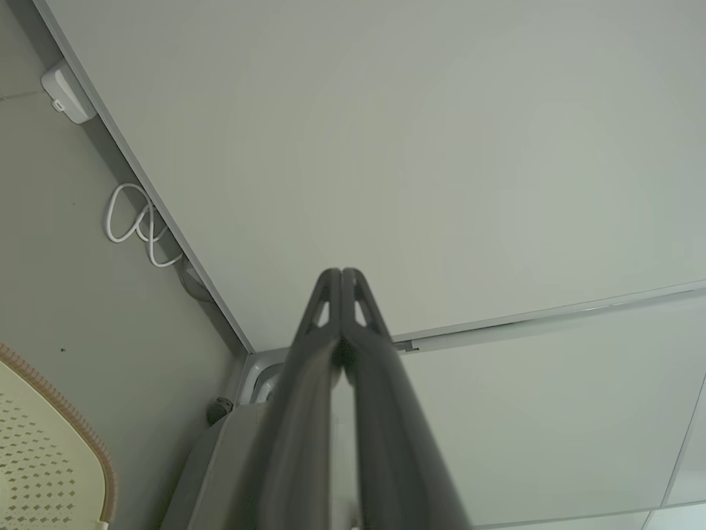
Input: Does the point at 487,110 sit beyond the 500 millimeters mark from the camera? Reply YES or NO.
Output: YES
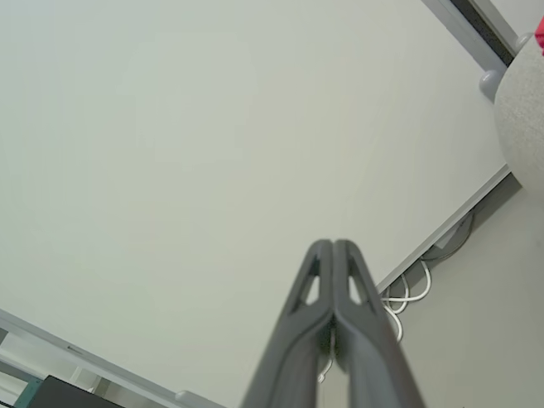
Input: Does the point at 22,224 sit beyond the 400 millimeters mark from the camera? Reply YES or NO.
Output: YES
